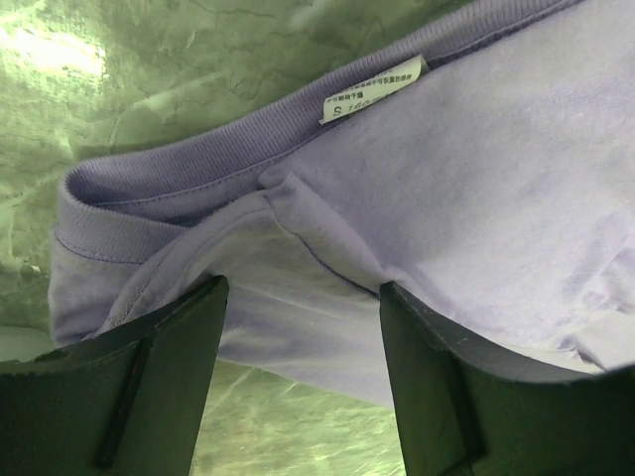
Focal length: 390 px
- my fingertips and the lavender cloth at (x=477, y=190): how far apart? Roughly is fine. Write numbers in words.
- seventy-four millimetres
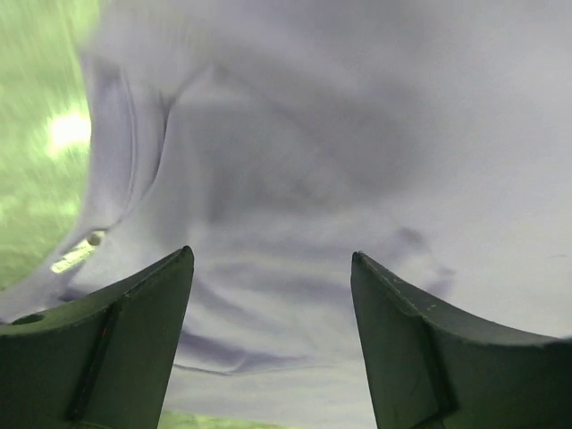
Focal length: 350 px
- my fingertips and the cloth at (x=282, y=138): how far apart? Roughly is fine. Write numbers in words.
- fifty-two millimetres
